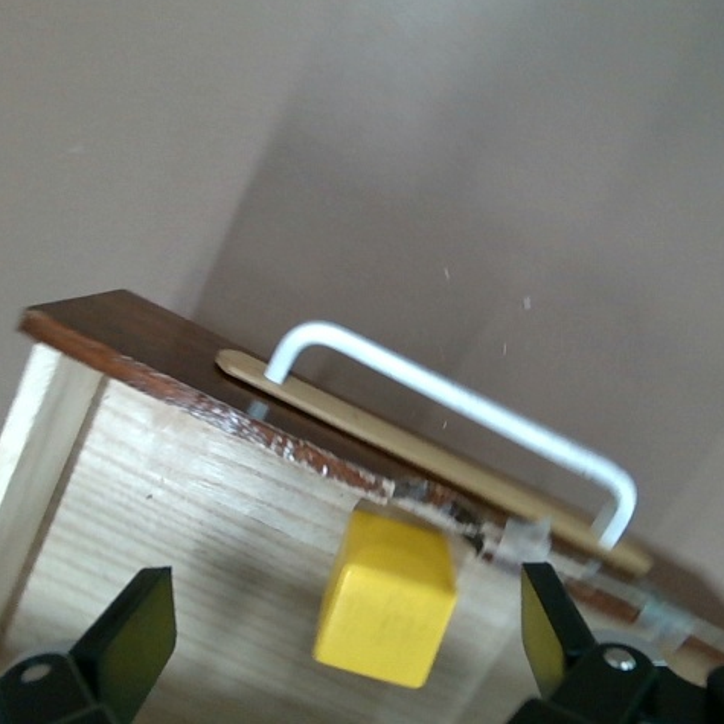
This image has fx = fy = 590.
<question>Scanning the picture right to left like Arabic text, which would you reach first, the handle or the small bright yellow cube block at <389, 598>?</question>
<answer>the handle</answer>
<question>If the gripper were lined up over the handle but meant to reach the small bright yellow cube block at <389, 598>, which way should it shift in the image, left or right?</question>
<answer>left</answer>
